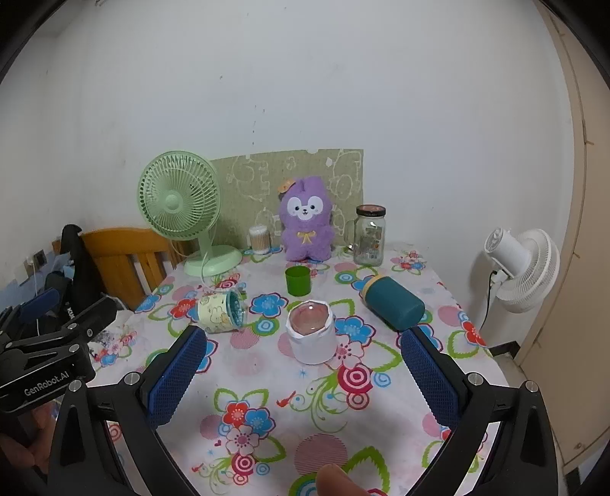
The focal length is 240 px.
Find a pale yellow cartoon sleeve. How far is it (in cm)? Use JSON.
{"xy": [221, 311], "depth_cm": 35.4}
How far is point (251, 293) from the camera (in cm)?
49.4
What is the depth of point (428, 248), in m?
0.693
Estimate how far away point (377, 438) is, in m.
0.200
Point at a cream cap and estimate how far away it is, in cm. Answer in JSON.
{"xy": [369, 284], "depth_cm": 40.8}
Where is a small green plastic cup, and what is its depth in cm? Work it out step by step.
Pixel: (298, 281)
Opposite edges: (286, 281), (310, 280)
Size in the image = √((310 - 286)² + (281 - 280)²) = 24 px
Actual size ≈ 4.9 cm
Distance = focal length × actual size / size in the image = 240 × 4.9 / 24 = 49.0 cm
